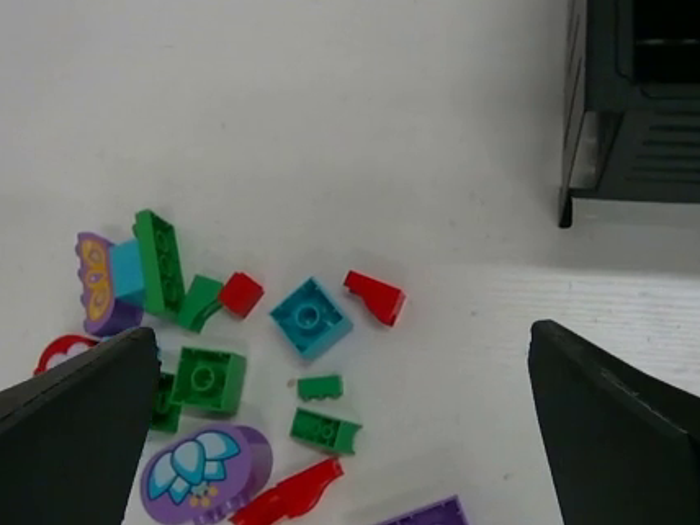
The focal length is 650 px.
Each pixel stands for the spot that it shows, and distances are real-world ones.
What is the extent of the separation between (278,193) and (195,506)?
0.598 feet

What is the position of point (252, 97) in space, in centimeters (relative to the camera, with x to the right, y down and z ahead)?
(-6.3, -10.8, 42.2)

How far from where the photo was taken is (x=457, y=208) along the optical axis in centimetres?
36.8

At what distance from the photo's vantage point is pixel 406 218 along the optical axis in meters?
0.37

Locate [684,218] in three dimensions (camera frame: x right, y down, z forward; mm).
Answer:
(177, -23, 336)

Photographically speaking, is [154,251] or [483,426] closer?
[483,426]

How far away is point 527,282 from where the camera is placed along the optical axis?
34.6cm

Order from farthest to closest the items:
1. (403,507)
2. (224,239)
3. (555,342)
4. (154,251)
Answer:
(224,239) > (154,251) > (403,507) > (555,342)

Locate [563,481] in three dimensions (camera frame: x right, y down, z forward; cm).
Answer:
(4.1, 4.2, 12.4)

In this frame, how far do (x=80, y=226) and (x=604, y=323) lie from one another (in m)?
0.33

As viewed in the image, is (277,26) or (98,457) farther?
(277,26)

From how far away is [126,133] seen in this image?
0.44m

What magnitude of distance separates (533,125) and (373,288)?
0.13 m

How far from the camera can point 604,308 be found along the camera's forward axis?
0.33 meters

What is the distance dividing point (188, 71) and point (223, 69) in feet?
0.08

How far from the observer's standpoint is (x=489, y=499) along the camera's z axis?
0.32 meters

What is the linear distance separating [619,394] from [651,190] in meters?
0.25

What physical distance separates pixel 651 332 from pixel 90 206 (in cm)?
34.7

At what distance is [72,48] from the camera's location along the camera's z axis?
1.547ft

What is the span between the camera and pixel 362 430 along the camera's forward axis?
346 mm

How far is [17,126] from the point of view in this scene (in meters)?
0.46

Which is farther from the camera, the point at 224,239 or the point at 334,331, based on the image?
the point at 224,239

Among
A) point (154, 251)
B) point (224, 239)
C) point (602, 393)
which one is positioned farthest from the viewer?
point (224, 239)
